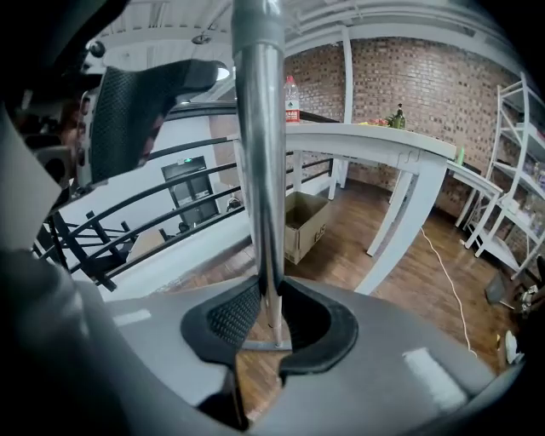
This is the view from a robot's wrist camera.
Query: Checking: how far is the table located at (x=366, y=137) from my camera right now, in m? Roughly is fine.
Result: 0.20 m
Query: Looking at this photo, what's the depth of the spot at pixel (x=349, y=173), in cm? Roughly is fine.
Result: 178 cm
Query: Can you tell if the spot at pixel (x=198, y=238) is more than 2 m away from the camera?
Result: nope
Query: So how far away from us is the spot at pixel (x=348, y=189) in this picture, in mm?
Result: 1668 mm
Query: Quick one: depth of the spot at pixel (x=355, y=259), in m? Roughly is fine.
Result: 0.75 m
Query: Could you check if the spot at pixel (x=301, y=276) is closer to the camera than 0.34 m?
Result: nope
